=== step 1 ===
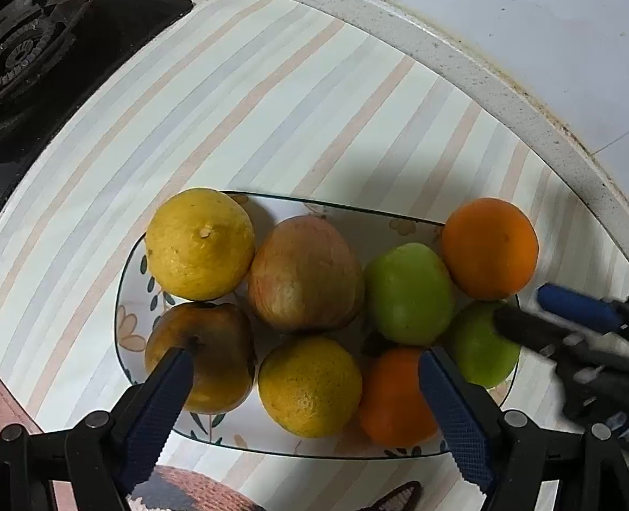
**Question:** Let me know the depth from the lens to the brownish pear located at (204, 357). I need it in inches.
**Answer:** 5.6 inches

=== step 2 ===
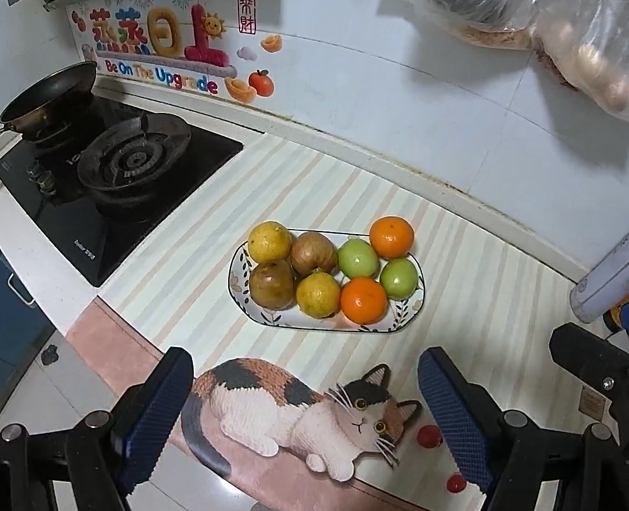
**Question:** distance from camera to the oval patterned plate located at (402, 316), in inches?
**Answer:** 17.5 inches

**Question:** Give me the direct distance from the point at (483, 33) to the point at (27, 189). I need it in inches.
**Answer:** 36.9 inches

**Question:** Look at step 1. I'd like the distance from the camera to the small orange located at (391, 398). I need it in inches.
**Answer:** 6.5 inches

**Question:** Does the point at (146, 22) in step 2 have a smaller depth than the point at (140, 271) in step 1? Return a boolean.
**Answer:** false

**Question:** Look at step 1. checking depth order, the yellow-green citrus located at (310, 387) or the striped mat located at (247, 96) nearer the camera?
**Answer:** the yellow-green citrus

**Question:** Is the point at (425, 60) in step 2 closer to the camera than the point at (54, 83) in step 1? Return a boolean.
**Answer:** false

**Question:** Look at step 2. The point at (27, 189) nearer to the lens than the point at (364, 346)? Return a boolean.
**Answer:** false

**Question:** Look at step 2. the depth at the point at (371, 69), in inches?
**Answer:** 18.7 inches

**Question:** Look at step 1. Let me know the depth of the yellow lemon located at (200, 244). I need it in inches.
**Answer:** 5.8 inches

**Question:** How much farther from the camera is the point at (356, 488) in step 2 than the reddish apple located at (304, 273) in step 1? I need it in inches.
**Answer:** 6.8 inches

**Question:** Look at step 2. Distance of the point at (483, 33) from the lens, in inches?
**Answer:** 12.0 inches

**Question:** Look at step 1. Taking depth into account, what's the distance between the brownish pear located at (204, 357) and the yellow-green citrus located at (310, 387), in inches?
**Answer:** 2.1 inches

